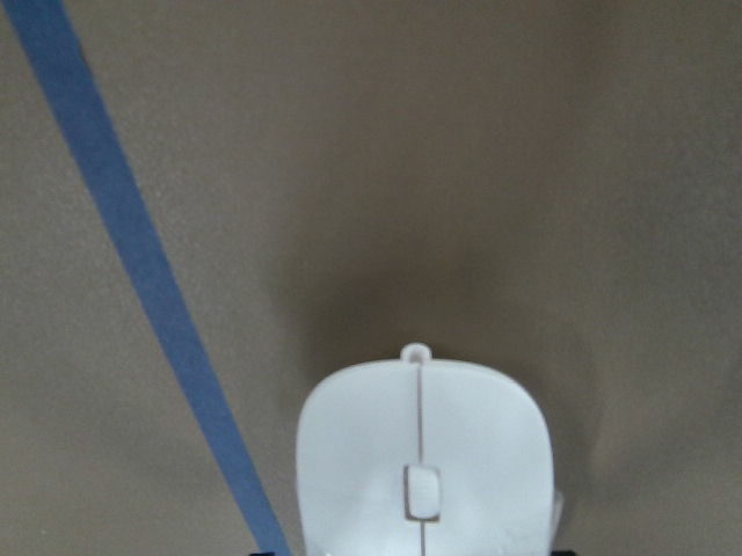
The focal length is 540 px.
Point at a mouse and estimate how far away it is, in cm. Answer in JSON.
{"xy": [426, 458], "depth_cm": 12.3}
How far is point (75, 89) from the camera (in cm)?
9.8
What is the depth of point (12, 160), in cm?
10.6
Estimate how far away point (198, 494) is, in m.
0.164
